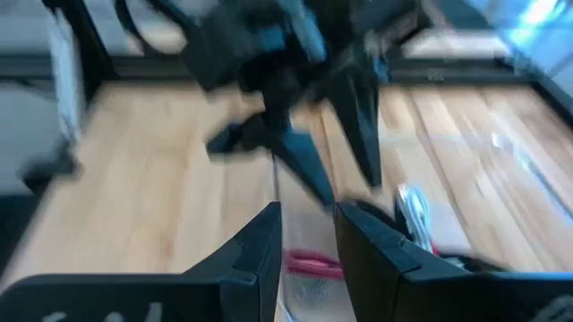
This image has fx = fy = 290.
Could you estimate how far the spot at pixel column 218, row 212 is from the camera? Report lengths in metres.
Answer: 0.323 m.
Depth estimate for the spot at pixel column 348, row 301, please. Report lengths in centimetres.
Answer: 27.1 cm.
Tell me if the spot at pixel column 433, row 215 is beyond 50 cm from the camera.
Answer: No.
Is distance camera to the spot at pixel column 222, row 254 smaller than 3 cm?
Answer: No.
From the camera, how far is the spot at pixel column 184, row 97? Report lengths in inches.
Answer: 17.3 in.
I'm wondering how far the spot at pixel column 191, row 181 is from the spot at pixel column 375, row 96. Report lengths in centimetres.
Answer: 23.9 cm.
